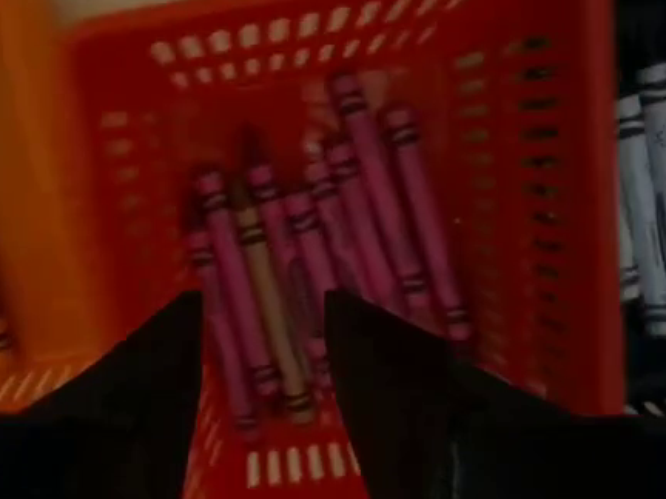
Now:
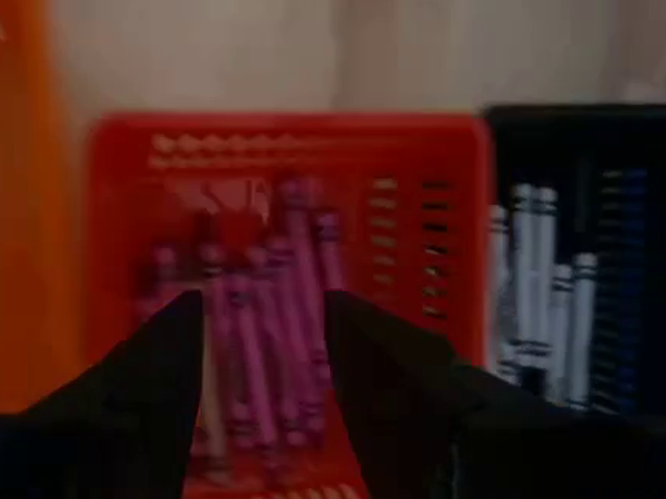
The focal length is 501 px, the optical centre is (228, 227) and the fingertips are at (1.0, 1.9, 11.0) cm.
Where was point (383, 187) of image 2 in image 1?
[468, 64]
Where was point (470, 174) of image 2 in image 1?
[578, 19]
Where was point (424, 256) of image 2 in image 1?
[528, 146]
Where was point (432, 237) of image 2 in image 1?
[536, 121]
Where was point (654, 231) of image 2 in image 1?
out of view
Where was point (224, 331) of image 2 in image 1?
[286, 259]
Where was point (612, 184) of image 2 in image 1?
out of view
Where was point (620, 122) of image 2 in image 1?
out of view
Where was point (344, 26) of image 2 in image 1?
out of view
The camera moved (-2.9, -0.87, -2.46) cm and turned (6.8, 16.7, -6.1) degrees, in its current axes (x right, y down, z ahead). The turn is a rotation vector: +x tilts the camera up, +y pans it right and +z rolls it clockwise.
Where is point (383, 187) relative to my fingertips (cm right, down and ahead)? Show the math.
In image 1: (468, 64)
Lens distortion: small
Corrected for the turn = (468, 64) rotated by (-6.8, -16.7, 6.1) degrees = (313, 155)
Disparity in x = 313 - 383 = -70 px
Pixels from centre = 313 - 228 = 85 px
Depth = (focal length * move right - pixels from centre * move ahead) / disparity = (501 * (-2.9) - 85 * (-2.46)) / (-70) = (-1452.9 - (-209.1)) / (-70) = -1243.8 / (-70) = 17.8 cm
Right of the camera = (x - centre x) * depth / focal length = (383 - 228) * 17.8 / 501 = 5.5 cm
Down from the camera = (y - centre y) * depth / focal length = (187 - 227) * 17.8 / 501 = -1.4 cm
From the fingertips = (right, down, depth) - fingertips = (5.5, -1.4, 17.8) - (1.0, 1.9, 11.0) = (4.5, -3.3, 6.8) cm
Is that point where the fingertips would close? no
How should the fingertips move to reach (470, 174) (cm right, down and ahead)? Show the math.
In image 1: (578, 19)
Lens distortion: small
Corrected for the turn = (578, 19) rotated by (-6.8, -16.7, 6.1) degrees = (399, 134)
Disparity in x = 399 - 470 = -71 px
Pixels from centre = 399 - 228 = 171 px
Depth = (focal length * move right - pixels from centre * move ahead) / disparity = (501 * (-2.9) - 171 * (-2.46)) / (-71) = (-1452.9 - (-420.66)) / (-71) = -1032.24 / (-71) = 14.5 cm
Right of the camera = (x - centre x) * depth / focal length = (470 - 228) * 14.5 / 501 = 7.0 cm
Down from the camera = (y - centre y) * depth / focal length = (174 - 227) * 14.5 / 501 = -1.5 cm
From the fingertips = (right, down, depth) - fingertips = (7.0, -1.5, 14.5) - (1.0, 1.9, 11.0) = (6.0, -3.4, 3.5) cm
Is that point where the fingertips would close? no
